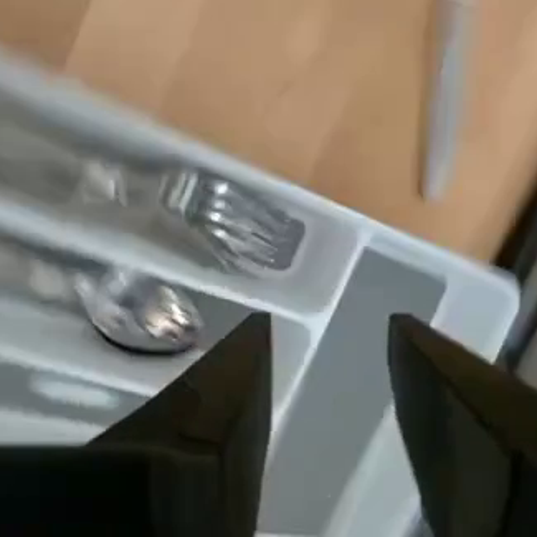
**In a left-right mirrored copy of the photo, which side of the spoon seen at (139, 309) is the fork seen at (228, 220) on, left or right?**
left

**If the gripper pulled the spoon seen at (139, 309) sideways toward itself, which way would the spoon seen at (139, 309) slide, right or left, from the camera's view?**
right

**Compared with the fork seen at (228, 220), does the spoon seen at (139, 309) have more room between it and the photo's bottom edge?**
no

